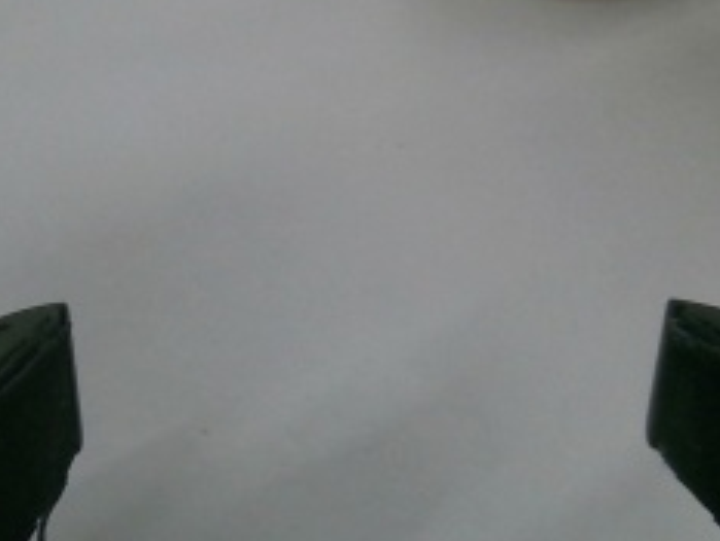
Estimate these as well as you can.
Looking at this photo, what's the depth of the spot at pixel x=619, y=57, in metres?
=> 0.226
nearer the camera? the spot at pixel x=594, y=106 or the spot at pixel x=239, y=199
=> spot at pixel x=239, y=199
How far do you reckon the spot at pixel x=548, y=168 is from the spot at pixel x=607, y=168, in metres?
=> 0.017
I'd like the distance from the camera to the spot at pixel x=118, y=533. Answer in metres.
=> 0.110
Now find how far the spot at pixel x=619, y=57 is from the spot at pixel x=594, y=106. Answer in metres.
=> 0.031
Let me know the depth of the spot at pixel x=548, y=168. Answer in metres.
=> 0.187
